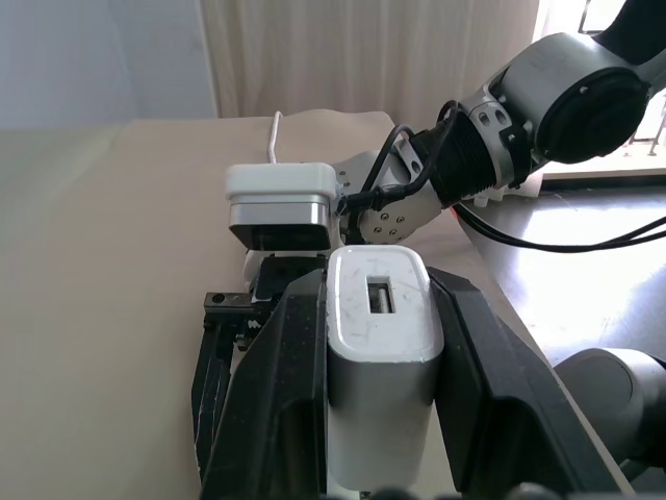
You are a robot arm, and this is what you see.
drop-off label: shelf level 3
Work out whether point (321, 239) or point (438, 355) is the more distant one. That's point (321, 239).
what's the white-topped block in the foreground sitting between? the black gripper jaws
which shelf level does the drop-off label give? The label gives shelf level 3.
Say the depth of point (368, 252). Point (368, 252) sits about 9.4 cm away.
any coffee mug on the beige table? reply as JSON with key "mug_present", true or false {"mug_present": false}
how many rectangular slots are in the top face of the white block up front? There is one slot.
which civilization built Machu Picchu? the Inca
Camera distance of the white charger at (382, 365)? Approximately 7.1 cm.
